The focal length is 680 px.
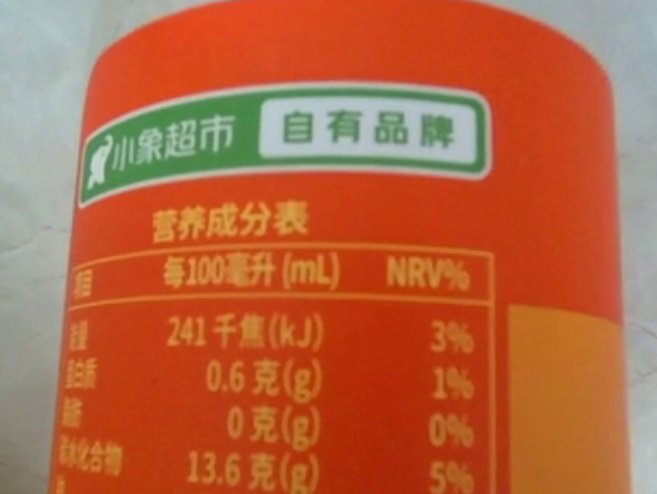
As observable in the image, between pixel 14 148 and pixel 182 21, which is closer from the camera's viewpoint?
pixel 182 21

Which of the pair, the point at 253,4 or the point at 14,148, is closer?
the point at 253,4

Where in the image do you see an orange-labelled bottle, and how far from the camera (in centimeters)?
(319,359), 5.2 centimeters

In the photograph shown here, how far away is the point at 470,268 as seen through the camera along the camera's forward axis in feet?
0.181

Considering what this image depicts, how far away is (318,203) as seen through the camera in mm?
55

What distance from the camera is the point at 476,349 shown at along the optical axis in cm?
5.4

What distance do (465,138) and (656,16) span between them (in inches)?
3.54

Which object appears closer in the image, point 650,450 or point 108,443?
point 108,443

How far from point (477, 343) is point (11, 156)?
128mm

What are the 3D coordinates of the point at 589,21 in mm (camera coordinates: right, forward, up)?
(48, 128, 42)

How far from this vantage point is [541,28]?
0.064 metres

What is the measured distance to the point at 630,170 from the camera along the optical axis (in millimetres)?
125

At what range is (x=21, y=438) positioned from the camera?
5.68 inches

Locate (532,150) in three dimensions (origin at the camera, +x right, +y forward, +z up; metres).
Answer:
(0.018, 0.060, 0.008)

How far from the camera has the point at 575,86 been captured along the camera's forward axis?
6.5 cm

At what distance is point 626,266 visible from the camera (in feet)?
0.408

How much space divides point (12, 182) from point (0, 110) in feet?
0.054

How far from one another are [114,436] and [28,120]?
0.370 ft
